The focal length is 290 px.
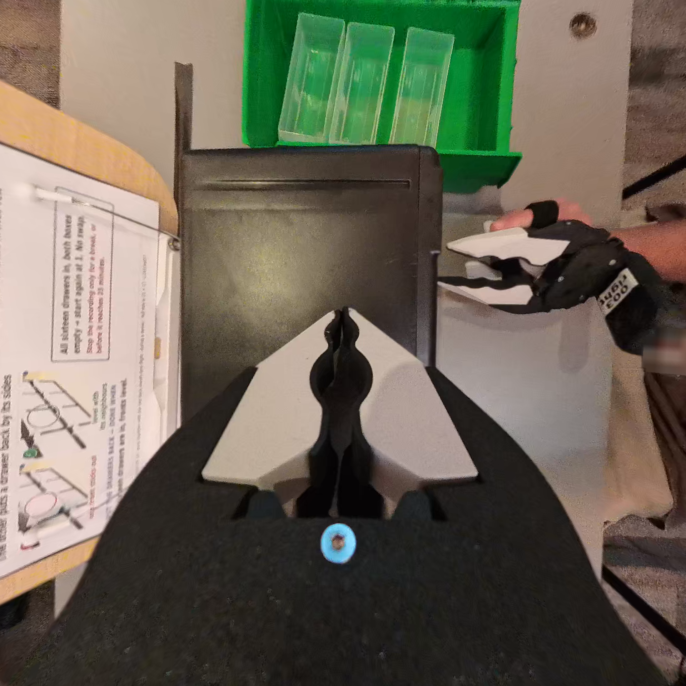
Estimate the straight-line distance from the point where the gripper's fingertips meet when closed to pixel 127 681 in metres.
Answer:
0.132

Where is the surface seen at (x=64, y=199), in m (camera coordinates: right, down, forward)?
(-0.194, -0.100, 0.200)

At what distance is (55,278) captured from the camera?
20.7 centimetres

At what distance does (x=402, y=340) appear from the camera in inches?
6.92

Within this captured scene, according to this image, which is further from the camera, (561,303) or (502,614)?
(561,303)

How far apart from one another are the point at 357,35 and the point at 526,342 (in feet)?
1.441

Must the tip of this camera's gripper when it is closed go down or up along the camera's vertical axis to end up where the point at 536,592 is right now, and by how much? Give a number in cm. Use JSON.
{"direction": "down", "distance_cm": 5.3}

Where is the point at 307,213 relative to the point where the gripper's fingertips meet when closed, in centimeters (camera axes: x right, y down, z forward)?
(-2.1, -6.5, 2.3)

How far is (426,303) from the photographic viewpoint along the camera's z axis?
0.575ft

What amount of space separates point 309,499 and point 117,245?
0.248 metres

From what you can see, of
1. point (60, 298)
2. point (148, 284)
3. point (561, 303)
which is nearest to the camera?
point (60, 298)

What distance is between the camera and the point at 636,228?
332mm

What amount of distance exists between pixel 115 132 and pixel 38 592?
1623mm

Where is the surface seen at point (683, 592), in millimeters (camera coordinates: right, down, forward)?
(1240, 910, 1048)

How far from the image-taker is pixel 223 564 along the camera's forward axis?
0.047m

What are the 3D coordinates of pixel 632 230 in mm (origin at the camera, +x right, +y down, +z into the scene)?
(333, -129, 331)

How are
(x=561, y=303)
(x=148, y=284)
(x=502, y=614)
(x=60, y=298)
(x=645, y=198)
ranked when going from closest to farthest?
(x=502, y=614) < (x=60, y=298) < (x=148, y=284) < (x=561, y=303) < (x=645, y=198)

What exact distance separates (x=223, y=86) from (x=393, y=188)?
38.0 centimetres

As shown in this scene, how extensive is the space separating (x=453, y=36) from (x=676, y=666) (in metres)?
1.982

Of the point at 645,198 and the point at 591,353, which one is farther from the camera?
the point at 645,198

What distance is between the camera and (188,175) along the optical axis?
179 millimetres

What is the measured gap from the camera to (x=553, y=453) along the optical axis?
1.281 feet

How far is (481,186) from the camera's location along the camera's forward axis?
38.4 cm

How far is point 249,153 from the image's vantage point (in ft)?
0.579

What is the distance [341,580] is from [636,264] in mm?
358

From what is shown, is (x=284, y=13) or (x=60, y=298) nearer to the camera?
(x=60, y=298)

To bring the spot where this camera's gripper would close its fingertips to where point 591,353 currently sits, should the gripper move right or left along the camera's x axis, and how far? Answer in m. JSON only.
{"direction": "right", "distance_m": 0.335}
